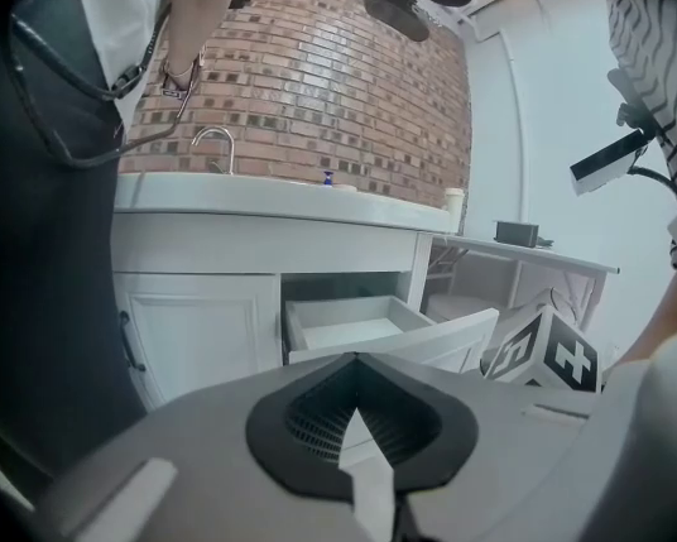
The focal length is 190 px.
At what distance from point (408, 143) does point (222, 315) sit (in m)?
1.06

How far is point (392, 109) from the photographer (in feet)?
2.43

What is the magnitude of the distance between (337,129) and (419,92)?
60.2 centimetres

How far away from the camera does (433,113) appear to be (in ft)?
2.70

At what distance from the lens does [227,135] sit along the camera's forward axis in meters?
0.56

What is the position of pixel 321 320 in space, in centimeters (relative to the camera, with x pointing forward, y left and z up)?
(39.7, 3.7, -10.4)

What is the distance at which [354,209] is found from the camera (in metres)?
0.29

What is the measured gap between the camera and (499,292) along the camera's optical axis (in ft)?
2.98

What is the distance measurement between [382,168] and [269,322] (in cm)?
82.3

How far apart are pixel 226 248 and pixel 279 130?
2.023 ft

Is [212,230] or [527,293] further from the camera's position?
[527,293]

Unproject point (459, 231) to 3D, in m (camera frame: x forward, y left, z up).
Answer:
(1.118, -0.807, 0.262)

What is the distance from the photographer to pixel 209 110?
50.4 cm

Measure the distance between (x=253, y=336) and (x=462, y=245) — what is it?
66.6 cm

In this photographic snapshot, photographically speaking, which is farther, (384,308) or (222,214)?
(384,308)

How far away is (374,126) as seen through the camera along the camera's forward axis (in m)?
0.74

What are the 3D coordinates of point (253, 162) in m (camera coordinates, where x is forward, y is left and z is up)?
(0.628, 0.325, 0.401)

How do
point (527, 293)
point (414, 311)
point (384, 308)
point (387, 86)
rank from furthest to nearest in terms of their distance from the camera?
1. point (527, 293)
2. point (387, 86)
3. point (384, 308)
4. point (414, 311)

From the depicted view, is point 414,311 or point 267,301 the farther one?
point 414,311

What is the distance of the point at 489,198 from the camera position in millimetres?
936

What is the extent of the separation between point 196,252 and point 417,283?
1.455ft

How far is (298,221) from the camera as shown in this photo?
298 millimetres

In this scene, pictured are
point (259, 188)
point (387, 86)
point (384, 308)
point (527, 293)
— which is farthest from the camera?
point (527, 293)
